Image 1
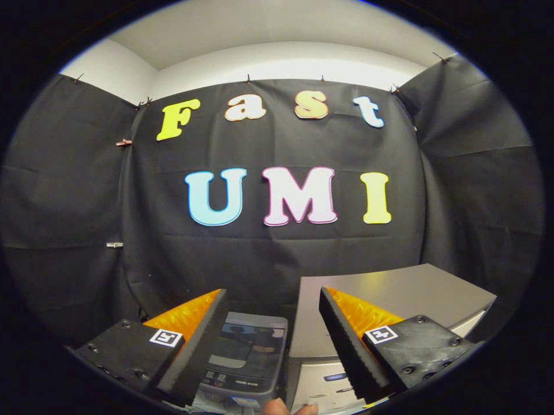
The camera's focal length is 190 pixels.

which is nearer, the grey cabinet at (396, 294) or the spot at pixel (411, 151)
the grey cabinet at (396, 294)
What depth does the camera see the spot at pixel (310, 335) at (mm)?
202mm
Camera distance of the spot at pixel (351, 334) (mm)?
71mm
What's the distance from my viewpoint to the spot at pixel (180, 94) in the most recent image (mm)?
971mm
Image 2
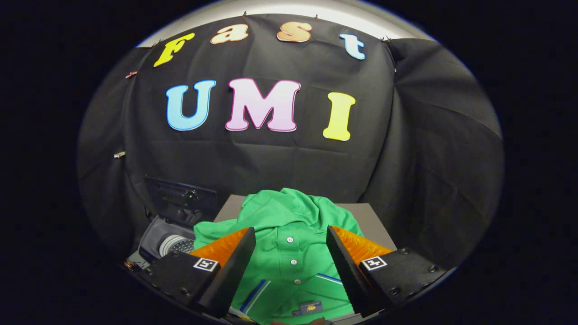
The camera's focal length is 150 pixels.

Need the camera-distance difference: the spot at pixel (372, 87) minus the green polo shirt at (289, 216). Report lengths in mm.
396mm
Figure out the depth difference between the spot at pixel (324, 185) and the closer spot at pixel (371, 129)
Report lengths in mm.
161mm
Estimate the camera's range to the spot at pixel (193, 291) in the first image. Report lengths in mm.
847mm
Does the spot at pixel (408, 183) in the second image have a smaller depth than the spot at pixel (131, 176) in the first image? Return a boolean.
true
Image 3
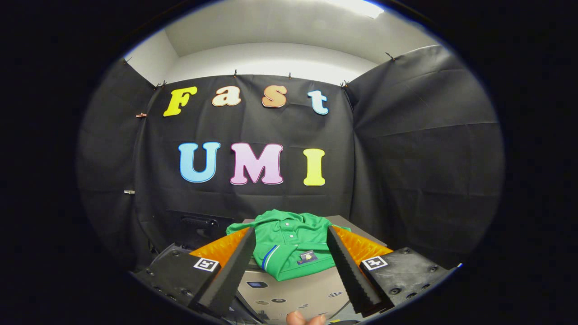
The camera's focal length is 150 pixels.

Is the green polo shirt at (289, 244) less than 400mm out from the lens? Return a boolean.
true
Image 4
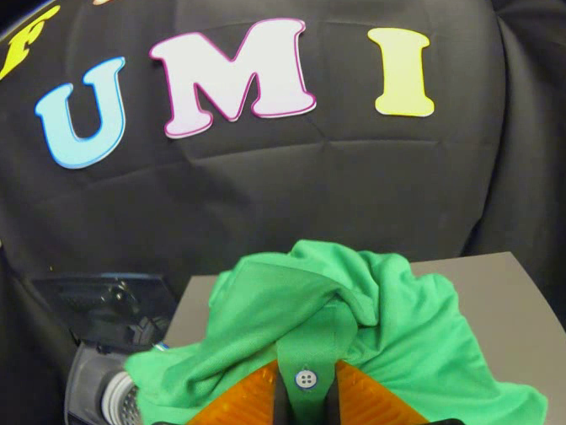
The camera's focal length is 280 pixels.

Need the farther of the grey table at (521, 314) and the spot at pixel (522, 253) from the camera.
the spot at pixel (522, 253)
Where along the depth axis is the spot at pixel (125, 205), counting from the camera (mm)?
684mm
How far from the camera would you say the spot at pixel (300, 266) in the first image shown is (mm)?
862mm
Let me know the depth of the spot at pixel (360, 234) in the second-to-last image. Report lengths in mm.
369mm
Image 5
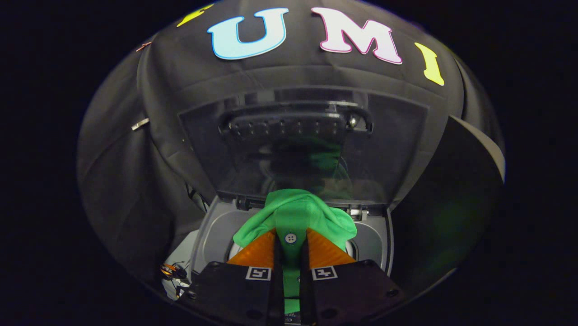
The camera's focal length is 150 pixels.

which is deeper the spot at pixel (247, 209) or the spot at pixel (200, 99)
the spot at pixel (200, 99)
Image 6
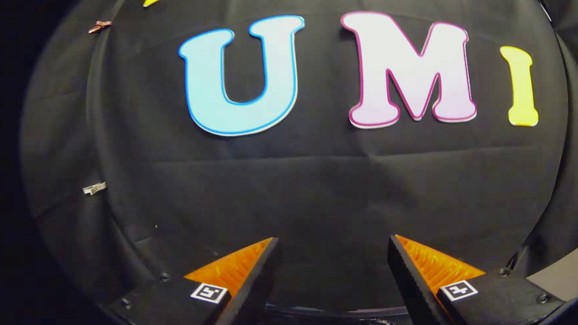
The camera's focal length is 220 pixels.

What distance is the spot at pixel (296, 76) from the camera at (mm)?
444mm
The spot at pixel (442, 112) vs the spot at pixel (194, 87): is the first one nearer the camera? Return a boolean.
true
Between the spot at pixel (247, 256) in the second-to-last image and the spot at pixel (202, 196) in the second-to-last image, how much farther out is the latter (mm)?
843mm
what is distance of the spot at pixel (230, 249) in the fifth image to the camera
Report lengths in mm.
262mm
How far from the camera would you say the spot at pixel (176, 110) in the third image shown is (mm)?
821mm
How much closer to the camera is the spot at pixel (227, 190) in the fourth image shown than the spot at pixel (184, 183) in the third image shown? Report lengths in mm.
121mm
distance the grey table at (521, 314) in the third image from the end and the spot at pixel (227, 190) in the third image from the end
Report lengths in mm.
662mm
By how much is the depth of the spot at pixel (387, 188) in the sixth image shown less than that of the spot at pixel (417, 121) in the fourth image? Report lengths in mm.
135mm
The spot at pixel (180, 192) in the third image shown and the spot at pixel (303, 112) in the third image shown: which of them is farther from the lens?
the spot at pixel (303, 112) in the third image shown
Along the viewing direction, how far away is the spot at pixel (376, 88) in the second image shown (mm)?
627mm
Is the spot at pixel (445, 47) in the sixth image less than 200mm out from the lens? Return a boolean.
false
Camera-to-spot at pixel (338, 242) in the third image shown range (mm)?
104mm
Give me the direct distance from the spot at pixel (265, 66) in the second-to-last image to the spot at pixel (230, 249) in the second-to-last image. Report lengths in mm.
624mm
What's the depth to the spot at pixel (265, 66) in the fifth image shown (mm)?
385mm
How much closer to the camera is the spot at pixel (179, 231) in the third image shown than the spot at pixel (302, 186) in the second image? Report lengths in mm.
412mm
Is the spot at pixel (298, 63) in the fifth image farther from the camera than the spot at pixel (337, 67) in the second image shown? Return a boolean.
false
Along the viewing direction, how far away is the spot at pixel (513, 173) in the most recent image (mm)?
403mm
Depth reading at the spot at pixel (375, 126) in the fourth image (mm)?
634mm
